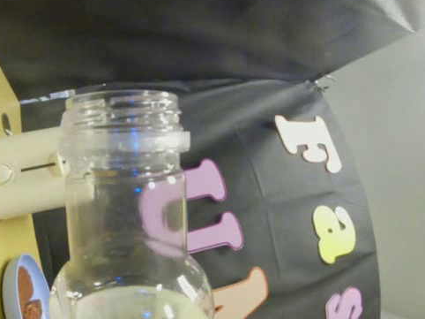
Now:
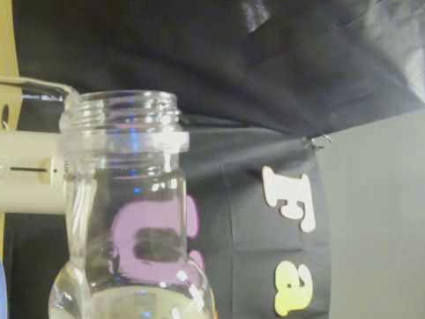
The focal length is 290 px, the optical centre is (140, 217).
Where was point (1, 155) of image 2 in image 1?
[9, 160]
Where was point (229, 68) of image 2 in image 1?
[209, 27]
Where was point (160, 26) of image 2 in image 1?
[126, 2]
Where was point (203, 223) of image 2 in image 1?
[228, 183]
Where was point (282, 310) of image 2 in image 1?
[329, 257]
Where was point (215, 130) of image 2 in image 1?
[217, 90]
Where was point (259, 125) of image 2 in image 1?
[259, 78]
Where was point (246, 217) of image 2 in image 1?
[270, 169]
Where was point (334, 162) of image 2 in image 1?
[343, 99]
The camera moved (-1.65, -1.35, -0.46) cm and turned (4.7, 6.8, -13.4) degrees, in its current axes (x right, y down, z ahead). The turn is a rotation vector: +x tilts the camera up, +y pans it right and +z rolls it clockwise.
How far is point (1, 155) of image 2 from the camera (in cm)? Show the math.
Same point in image 1: (9, 160)
Lens distortion: too large to triangulate
Depth by eye: about 42.5 cm
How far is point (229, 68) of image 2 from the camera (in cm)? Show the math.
Same point in image 1: (209, 27)
Lens distortion: too large to triangulate
Depth by eye: about 91.5 cm
